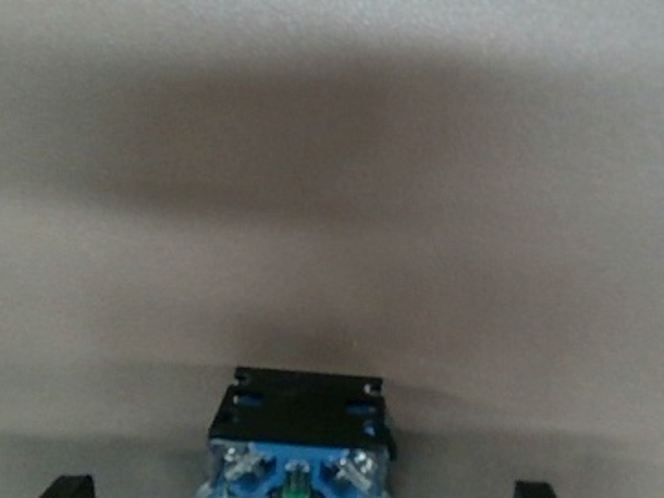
<question>How far away does the spot at (x=449, y=452) sit from the point where this was shot?</question>
<answer>It's about 15.8 centimetres away.</answer>
<question>i need the depth for the spot at (x=179, y=254)</question>
<answer>Depth: 14.6 centimetres.</answer>
<question>How far into the scene is the spot at (x=168, y=120), counting from the camera?</question>
<answer>Its depth is about 13.8 centimetres.</answer>
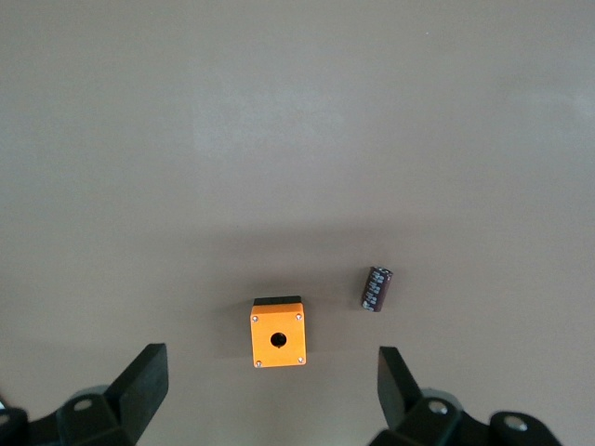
<question>How far away does the spot at (x=365, y=347) sit from the point where this was shot?</question>
<answer>It's about 56.4 centimetres away.</answer>
<question>i need the depth for the spot at (x=296, y=296)</question>
<answer>Depth: 54.2 centimetres.</answer>
<question>How far into the scene is the spot at (x=115, y=88), counting from the camera?</question>
<answer>Its depth is about 48.5 centimetres.</answer>
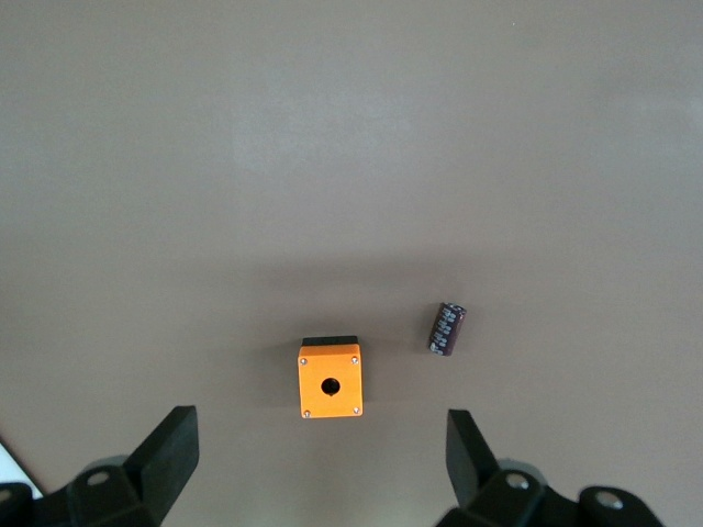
<question>How far away does the spot at (x=22, y=436) sit from the point where this was shot?</question>
<answer>It's about 55.8 centimetres away.</answer>
<question>i need the depth for the spot at (x=452, y=60)</question>
<answer>Depth: 48.9 centimetres.</answer>
<question>How far into the scene is the spot at (x=366, y=142), counting from the camera?</question>
<answer>Its depth is about 50.3 centimetres.</answer>
